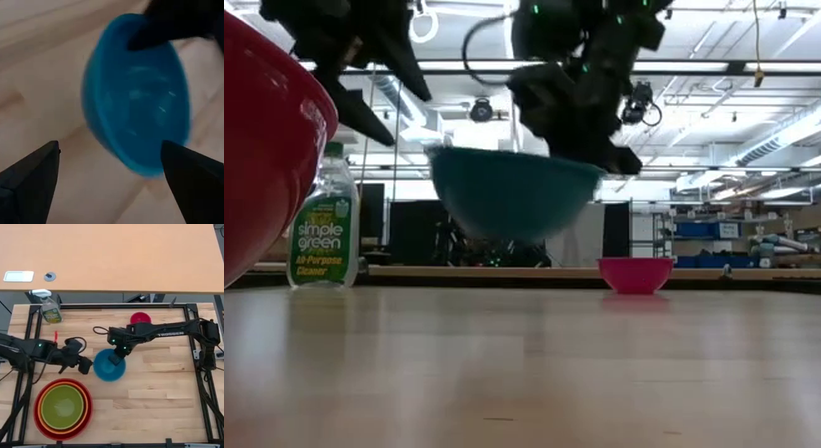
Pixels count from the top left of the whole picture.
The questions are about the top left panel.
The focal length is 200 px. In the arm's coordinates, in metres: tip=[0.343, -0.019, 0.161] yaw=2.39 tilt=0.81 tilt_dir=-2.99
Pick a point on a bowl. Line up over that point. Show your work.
Bowl: pixel (137, 93)
Spot straight below the gripper: (31, 159)
Offset right in the image: about 0.087 m
Offset up in the image: about 0.071 m
Image right, in the arm's axes = (cos(yaw), sin(yaw)) = (cos(2.39), sin(2.39)) = (-0.731, 0.683)
Image up, in the arm's axes = (-sin(yaw), cos(yaw)) = (-0.683, -0.731)
Move = offset right * image right + offset up * image up = 0.087 * (-0.731, 0.683) + 0.071 * (-0.683, -0.731) = (-0.112, 0.008) m
Goal = tip + move = (0.343, -0.019) + (-0.112, 0.008) = (0.231, -0.011) m
Distance to move = sqrt((-0.112)^2 + 0.008^2) = 0.112 m
Lined up before the move (within 0.02 m)? 0.112 >= 0.02, so no
